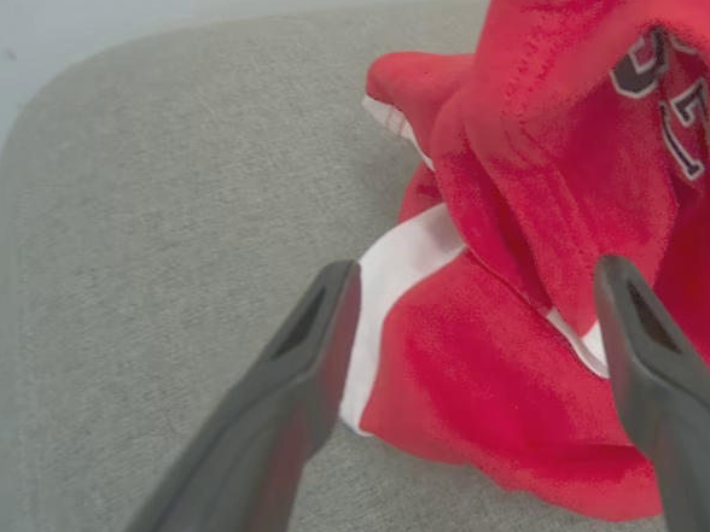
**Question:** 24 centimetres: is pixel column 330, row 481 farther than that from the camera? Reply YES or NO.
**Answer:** NO.

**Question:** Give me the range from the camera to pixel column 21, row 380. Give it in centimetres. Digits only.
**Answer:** 20.0

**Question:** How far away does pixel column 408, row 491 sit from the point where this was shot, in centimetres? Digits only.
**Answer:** 17.8

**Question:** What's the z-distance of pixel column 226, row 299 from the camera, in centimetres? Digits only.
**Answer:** 20.6

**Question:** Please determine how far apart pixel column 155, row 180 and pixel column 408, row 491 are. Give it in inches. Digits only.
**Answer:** 5.4

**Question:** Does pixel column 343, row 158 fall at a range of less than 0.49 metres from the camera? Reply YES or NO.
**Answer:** YES.

